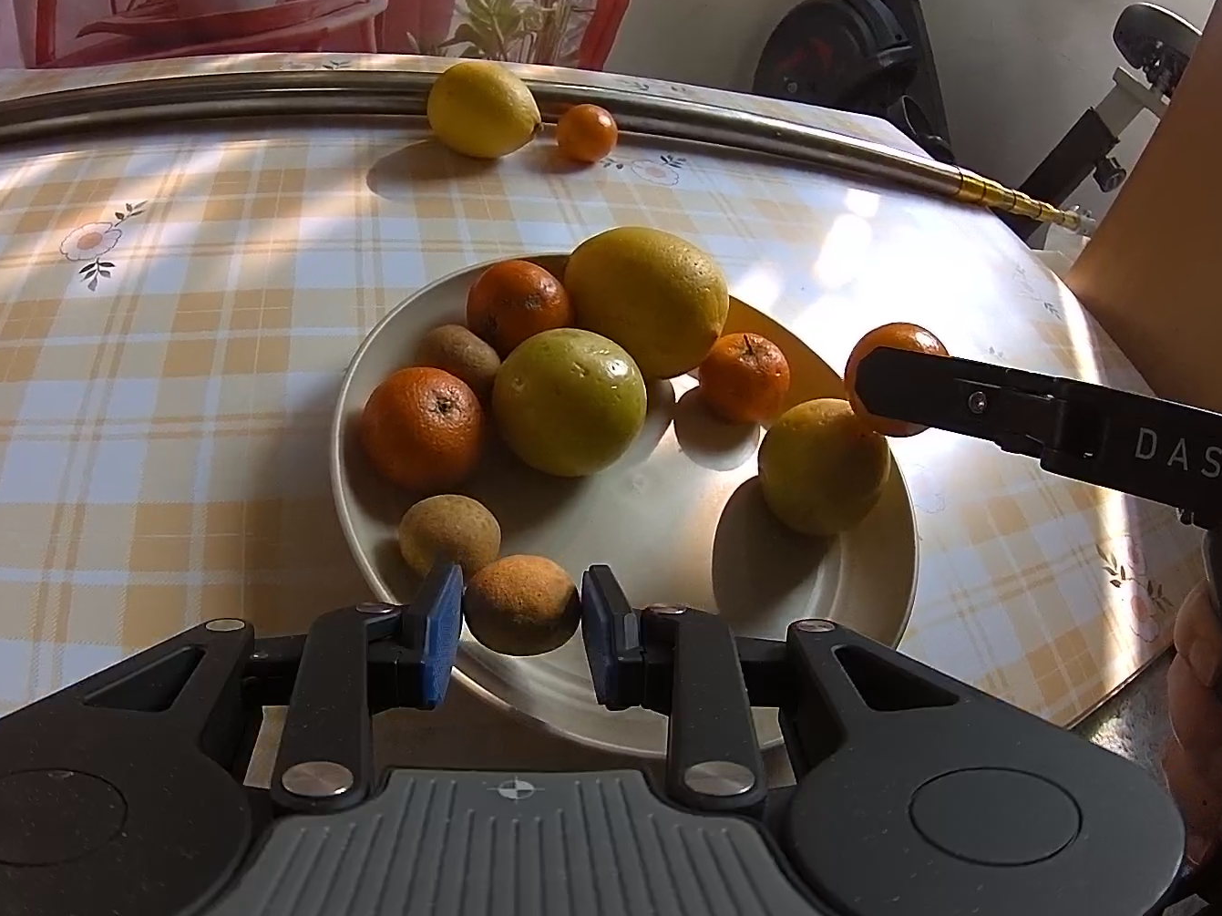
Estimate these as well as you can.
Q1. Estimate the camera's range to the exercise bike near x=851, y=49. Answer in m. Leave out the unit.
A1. 1.095

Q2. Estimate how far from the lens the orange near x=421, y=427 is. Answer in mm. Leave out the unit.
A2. 193

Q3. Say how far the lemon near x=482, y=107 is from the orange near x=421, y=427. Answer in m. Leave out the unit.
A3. 0.223

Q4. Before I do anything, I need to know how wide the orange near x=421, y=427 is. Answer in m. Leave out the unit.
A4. 0.037

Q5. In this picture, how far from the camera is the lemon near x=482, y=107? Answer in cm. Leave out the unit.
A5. 33.8

